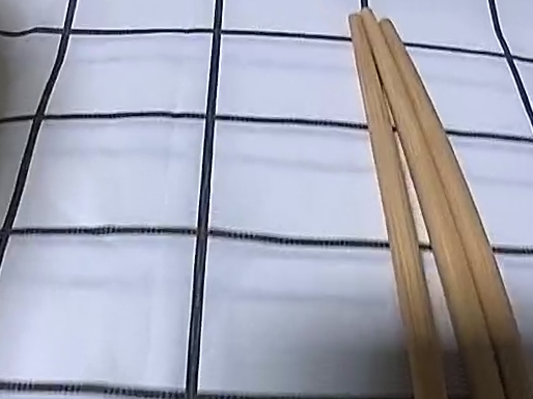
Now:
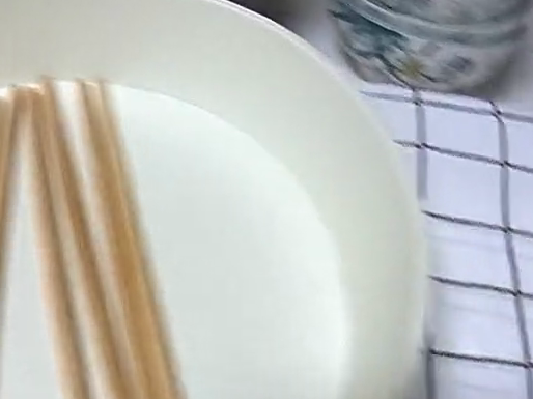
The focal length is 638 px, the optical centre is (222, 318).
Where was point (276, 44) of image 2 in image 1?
out of view
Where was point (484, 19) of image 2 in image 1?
out of view
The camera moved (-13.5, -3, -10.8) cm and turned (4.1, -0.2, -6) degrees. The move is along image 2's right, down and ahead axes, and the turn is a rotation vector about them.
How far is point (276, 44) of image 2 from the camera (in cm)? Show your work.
In image 1: out of view, so can't triangulate
Depth ≈ 24.3 cm
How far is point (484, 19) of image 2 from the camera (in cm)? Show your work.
In image 1: out of view, so can't triangulate
Depth ≈ 27.6 cm
